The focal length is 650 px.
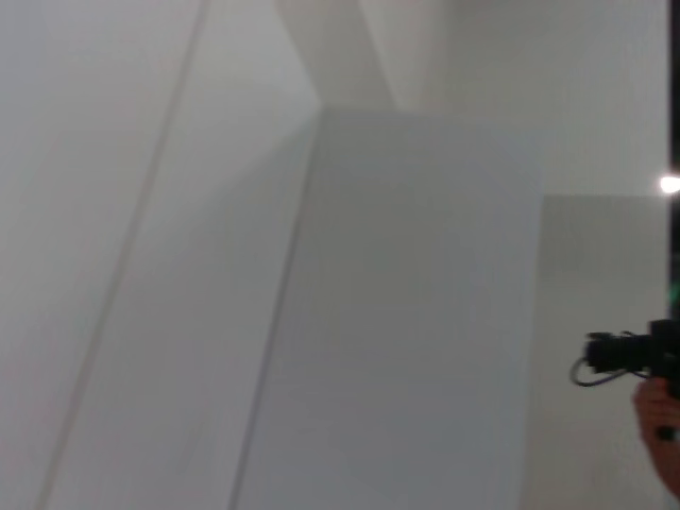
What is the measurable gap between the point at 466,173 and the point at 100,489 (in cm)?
68.3

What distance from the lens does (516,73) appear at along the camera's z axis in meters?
2.223

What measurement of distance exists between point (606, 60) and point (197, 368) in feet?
6.445

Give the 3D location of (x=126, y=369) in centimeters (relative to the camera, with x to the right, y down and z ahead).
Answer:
(-20.0, 10.8, 63.3)

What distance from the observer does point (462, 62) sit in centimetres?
228.2

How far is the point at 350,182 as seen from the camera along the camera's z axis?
1016 millimetres

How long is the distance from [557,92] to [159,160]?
1.811 m

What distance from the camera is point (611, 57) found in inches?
86.28

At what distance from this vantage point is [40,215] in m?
0.528

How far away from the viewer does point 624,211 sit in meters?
1.928

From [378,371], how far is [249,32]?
0.487 meters

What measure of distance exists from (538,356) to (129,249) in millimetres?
1404

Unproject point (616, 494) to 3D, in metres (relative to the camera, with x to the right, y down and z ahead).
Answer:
(0.698, 0.583, 1.607)

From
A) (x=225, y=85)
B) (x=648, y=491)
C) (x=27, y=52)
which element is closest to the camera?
(x=27, y=52)

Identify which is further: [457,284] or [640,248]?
[640,248]

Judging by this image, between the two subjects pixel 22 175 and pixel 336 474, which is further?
pixel 336 474

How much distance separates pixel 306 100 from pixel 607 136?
1.394m

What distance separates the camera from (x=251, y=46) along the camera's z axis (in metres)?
0.852

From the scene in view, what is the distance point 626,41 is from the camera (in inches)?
87.09

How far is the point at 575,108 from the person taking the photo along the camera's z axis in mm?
2127

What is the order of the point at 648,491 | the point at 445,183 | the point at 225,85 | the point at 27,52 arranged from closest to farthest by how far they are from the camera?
1. the point at 27,52
2. the point at 225,85
3. the point at 445,183
4. the point at 648,491

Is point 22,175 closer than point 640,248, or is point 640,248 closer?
point 22,175

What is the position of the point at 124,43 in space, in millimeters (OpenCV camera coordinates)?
(-197, -203, 618)
